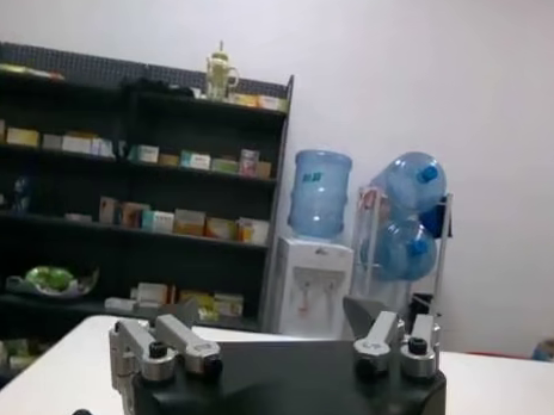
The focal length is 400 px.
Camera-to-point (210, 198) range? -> It's roughly 2.00m from the lens.
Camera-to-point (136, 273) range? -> It's roughly 1.92m from the lens.
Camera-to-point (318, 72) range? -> It's roughly 2.08m from the lens.
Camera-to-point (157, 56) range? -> It's roughly 1.98m from the lens.
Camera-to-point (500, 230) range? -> It's roughly 2.21m from the lens.
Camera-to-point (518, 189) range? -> It's roughly 2.22m from the lens.
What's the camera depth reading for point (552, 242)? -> 2.24m.
